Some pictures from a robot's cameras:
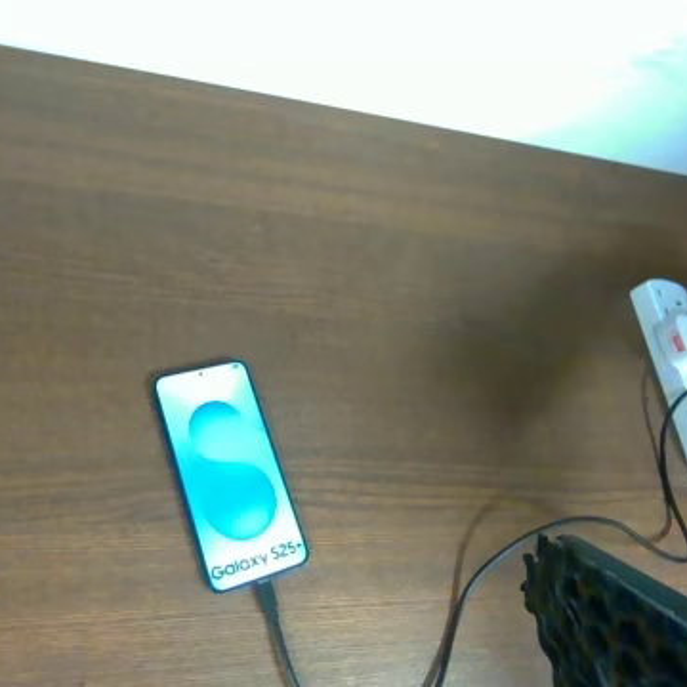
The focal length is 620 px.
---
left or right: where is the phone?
Left
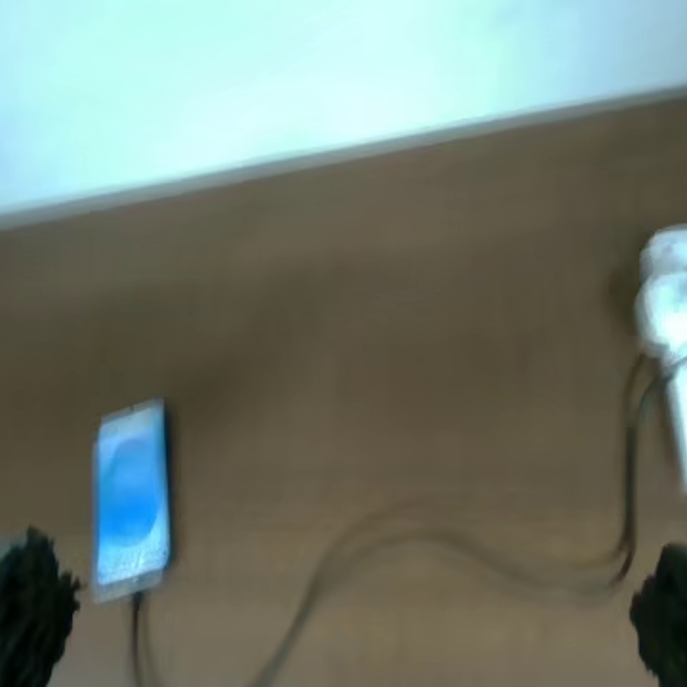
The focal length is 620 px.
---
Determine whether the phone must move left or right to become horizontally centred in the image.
Right
